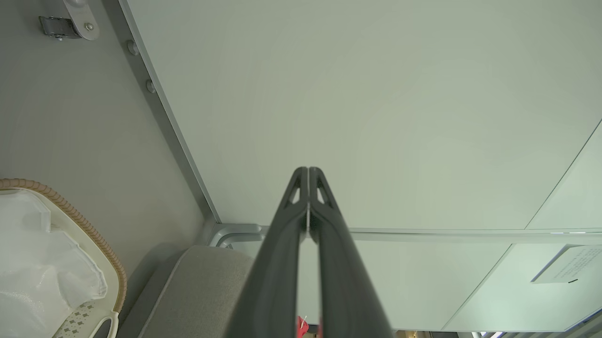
Say whether point (467, 230) is located less than 1000 millimeters from the camera that shot this. (yes/no)
Yes
Which is further into the scene, point (378, 184) or point (477, 138)? Answer in a sentence.
Point (378, 184) is more distant.
Estimate how far from the lens point (242, 232) is. Tell me briefly.
903 millimeters, roughly.
Report the depth value at point (183, 68). Tell me briefly.
Close to 548 millimeters.
Estimate the camera's range to point (88, 90). Tell me briefly.
Looks like 465 millimeters.
Point (197, 90): more than 300 millimeters from the lens or not? (yes/no)
Yes
Measure how far point (183, 68) and point (467, 230) are from each other. Tell me briefly.
About 992 millimeters.
